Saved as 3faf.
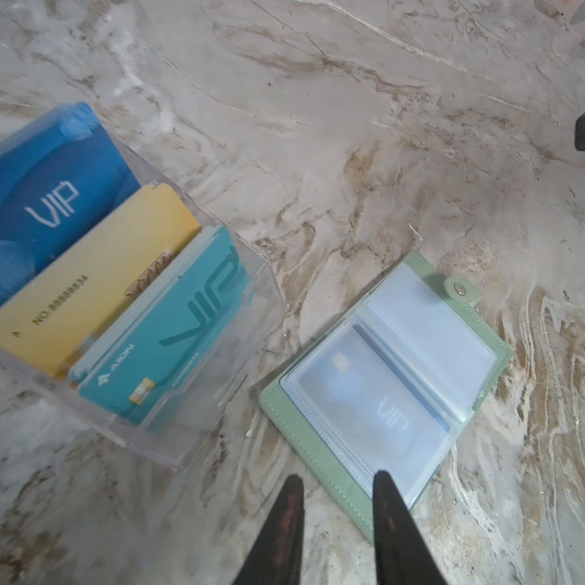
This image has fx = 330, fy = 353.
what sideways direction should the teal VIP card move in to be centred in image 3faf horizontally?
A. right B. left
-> A
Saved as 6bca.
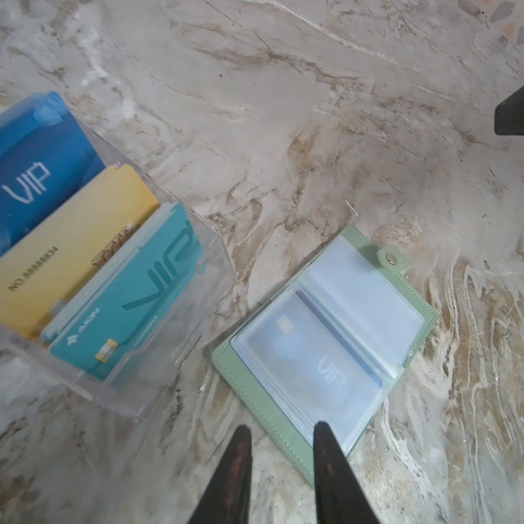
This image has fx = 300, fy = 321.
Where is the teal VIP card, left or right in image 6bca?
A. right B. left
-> B
